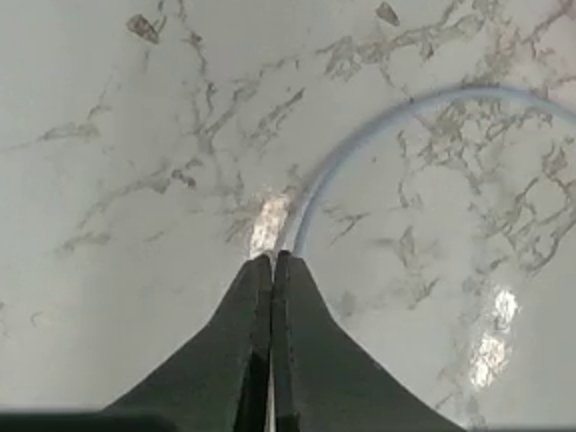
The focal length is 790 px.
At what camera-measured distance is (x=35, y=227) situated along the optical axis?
0.771 ft

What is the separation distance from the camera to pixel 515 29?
0.270 m

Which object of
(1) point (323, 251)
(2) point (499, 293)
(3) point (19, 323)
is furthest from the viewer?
(2) point (499, 293)

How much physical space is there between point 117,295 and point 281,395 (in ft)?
0.544

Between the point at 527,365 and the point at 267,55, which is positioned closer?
the point at 267,55

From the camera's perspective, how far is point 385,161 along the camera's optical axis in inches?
10.43

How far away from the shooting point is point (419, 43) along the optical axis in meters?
0.261

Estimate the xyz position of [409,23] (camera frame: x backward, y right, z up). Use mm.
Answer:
(-258, 40, 64)

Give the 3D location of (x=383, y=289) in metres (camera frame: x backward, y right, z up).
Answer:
(-0.274, 0.033, -0.025)

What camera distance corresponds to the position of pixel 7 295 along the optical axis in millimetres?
237

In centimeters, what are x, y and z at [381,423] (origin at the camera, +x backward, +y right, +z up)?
(-7.8, 0.9, -2.0)

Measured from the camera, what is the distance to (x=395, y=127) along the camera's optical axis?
0.865 feet

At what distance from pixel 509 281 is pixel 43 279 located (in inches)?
6.42

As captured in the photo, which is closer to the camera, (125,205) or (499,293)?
(125,205)

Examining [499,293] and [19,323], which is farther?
[499,293]

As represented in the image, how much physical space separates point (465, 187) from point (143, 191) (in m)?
0.112

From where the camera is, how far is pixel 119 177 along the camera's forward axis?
0.240m

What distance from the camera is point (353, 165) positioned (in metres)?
0.262

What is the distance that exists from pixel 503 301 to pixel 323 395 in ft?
0.713

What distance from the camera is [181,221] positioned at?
9.77 inches

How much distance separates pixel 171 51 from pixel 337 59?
0.177 feet

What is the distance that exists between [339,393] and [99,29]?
17.3 cm

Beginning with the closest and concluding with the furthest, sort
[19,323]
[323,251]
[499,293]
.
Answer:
[19,323] → [323,251] → [499,293]
